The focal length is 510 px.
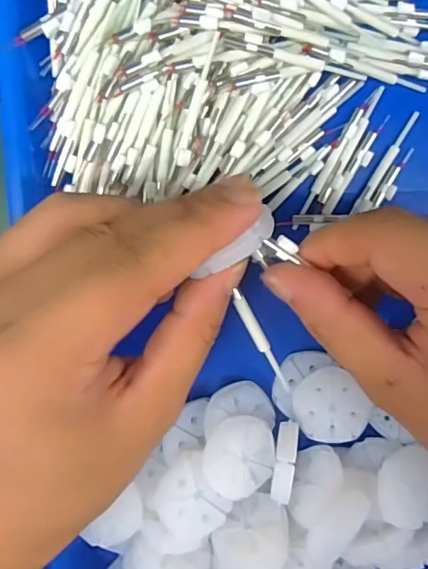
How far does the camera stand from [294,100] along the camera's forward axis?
0.794 feet

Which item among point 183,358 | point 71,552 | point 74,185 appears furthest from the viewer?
point 71,552

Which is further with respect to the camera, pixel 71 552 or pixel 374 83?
pixel 71 552

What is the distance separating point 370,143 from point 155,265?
0.153 m

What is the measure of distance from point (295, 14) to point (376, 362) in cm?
16.1

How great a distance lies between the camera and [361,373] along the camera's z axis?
18.3cm

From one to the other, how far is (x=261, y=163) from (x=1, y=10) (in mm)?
129

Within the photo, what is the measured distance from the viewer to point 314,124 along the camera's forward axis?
0.804ft

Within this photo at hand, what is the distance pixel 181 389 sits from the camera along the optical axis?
0.184 m

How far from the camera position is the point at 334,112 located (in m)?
0.246

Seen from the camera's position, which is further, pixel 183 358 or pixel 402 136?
pixel 402 136

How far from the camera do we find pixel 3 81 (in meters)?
0.223

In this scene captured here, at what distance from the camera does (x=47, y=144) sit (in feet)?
0.770

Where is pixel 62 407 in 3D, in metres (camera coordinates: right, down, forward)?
(-0.044, 0.036, 0.157)

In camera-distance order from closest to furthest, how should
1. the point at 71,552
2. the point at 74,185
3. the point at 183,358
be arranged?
the point at 183,358 < the point at 74,185 < the point at 71,552

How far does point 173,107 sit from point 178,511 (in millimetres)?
186

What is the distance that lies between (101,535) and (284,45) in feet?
0.809

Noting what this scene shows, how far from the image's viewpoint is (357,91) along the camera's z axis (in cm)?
24.6

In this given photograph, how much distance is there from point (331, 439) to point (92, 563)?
13.8cm

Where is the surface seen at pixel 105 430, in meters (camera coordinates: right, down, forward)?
(-0.034, 0.046, 0.169)

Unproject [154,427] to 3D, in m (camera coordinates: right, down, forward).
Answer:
(-0.020, 0.049, 0.180)

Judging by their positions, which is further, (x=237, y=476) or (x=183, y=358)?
(x=237, y=476)

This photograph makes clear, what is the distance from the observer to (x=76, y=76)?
223 mm
